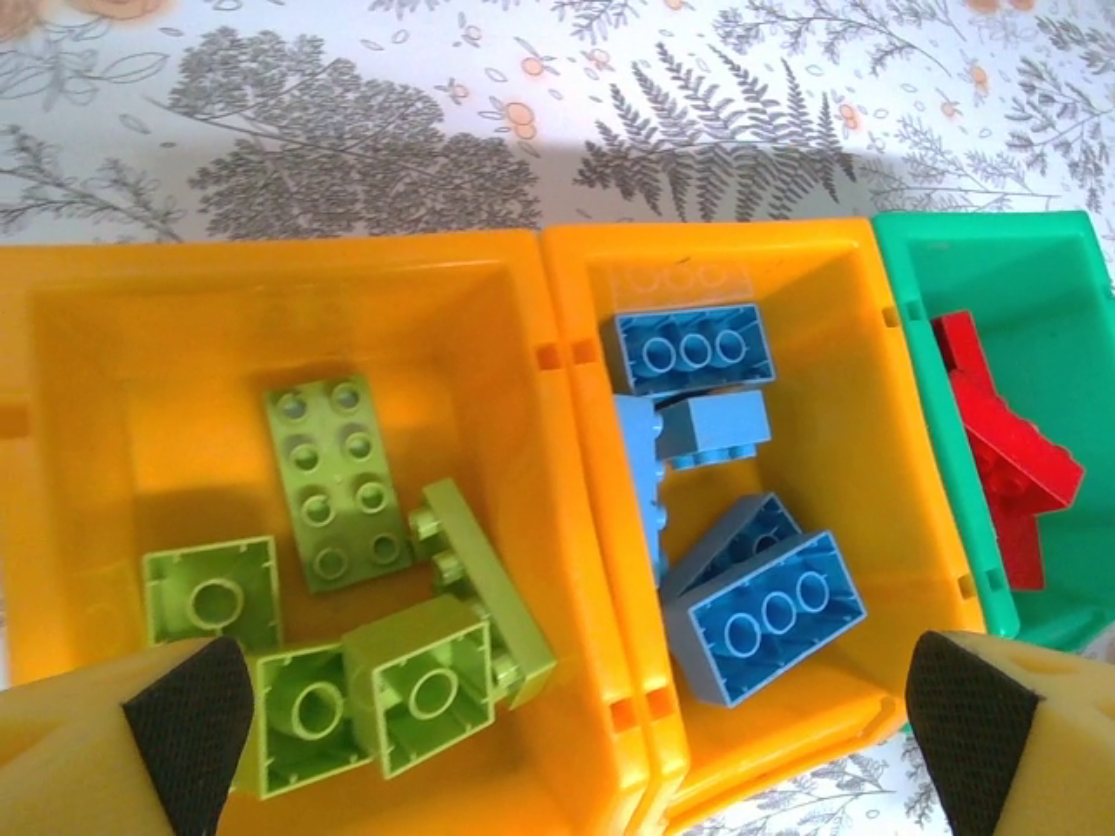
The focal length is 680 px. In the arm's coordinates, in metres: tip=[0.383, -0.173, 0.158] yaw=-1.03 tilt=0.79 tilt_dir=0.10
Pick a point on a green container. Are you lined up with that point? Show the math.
Green container: at (1028, 274)
Where the gripper would land if lowered vertically: (444, 634)
Offset right in the picture ~ 0.243 m
Offset up in the picture ~ 0.136 m
Picture right, in the arm's axes = (cos(yaw), sin(yaw)) = (cos(-1.03), sin(-1.03)) = (0.515, -0.857)
Picture up, in the arm's axes = (-sin(yaw), cos(yaw)) = (0.857, 0.515)
Move = offset right * picture right + offset up * picture up = 0.243 * (0.515, -0.857) + 0.136 * (0.857, 0.515) = (0.242, -0.138) m
Target = tip + move = (0.383, -0.173) + (0.242, -0.138) = (0.625, -0.311) m
Distance to move = sqrt(0.242**2 + (-0.138)**2) = 0.279 m
Lined up (within 0.02 m)? 0.279 >= 0.02, so no
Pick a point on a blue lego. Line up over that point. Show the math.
Blue lego: at (706, 427)
Where the gripper would land if lowered vertically: (444, 634)
Offset right in the picture ~ 0.095 m
Offset up in the picture ~ 0.064 m
Picture right, in the arm's axes = (cos(yaw), sin(yaw)) = (cos(-1.03), sin(-1.03)) = (0.515, -0.857)
Picture up, in the arm's axes = (-sin(yaw), cos(yaw)) = (0.857, 0.515)
Move = offset right * picture right + offset up * picture up = 0.095 * (0.515, -0.857) + 0.064 * (0.857, 0.515) = (0.104, -0.048) m
Target = tip + move = (0.383, -0.173) + (0.104, -0.048) = (0.487, -0.221) m
Distance to move = sqrt(0.104**2 + (-0.048)**2) = 0.115 m
Lined up before moving (within 0.02 m)? 0.115 >= 0.02, so no
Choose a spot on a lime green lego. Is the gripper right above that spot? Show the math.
Lime green lego: at (351, 526)
Where the gripper would land if lowered vertically: (444, 634)
Offset right in the picture ~ -0.020 m
Offset up in the picture ~ 0.029 m
Picture right, in the arm's axes = (cos(yaw), sin(yaw)) = (cos(-1.03), sin(-1.03)) = (0.515, -0.857)
Picture up, in the arm's axes = (-sin(yaw), cos(yaw)) = (0.857, 0.515)
Move = offset right * picture right + offset up * picture up = -0.020 * (0.515, -0.857) + 0.029 * (0.857, 0.515) = (0.015, 0.032) m
Target = tip + move = (0.383, -0.173) + (0.015, 0.032) = (0.398, -0.141) m
Distance to move = sqrt(0.015**2 + 0.032**2) = 0.035 m
Lined up (within 0.02 m)? 0.035 >= 0.02, so no
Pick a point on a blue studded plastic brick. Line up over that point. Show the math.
Blue studded plastic brick: at (741, 627)
Where the gripper would land if lowered vertically: (444, 634)
Offset right in the picture ~ 0.097 m
Offset up in the picture ~ -0.002 m
Picture right, in the arm's axes = (cos(yaw), sin(yaw)) = (cos(-1.03), sin(-1.03)) = (0.515, -0.857)
Picture up, in the arm's axes = (-sin(yaw), cos(yaw)) = (0.857, 0.515)
Move = offset right * picture right + offset up * picture up = 0.097 * (0.515, -0.857) + (-0.002) * (0.857, 0.515) = (0.048, -0.084) m
Target = tip + move = (0.383, -0.173) + (0.048, -0.084) = (0.431, -0.257) m
Distance to move = sqrt(0.048**2 + (-0.084)**2) = 0.097 m
Lined up before moving (within 0.02 m)? 0.097 >= 0.02, so no
